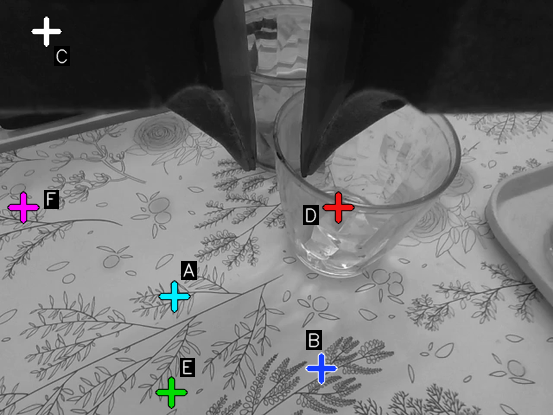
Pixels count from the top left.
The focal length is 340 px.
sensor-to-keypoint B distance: 15.7 centimeters
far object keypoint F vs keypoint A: keypoint F
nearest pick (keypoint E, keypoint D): keypoint D
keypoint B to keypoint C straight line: 16.1 centimeters
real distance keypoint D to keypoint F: 19.8 centimeters
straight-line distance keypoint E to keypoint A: 4.5 centimeters
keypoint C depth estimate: 3.0 centimeters
